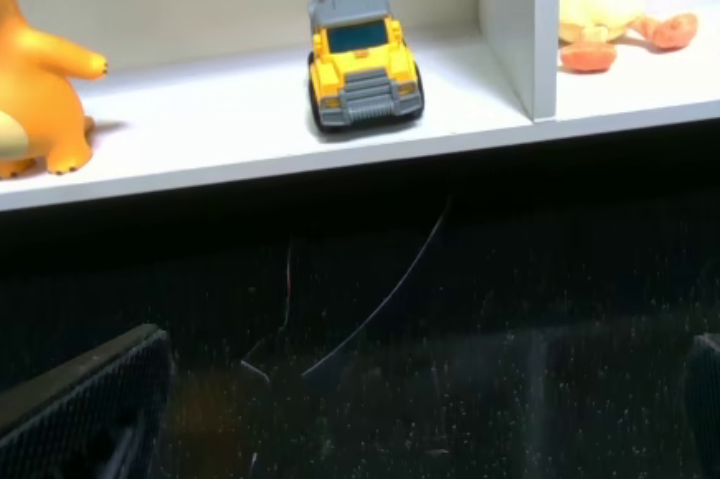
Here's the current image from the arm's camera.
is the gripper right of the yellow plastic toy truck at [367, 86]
Yes.
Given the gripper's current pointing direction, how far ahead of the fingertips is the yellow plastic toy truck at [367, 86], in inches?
8.2 in.
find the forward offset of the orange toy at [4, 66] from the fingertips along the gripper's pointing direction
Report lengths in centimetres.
20.1 cm.
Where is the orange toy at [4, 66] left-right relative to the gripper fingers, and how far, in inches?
Left: 8.7 in.
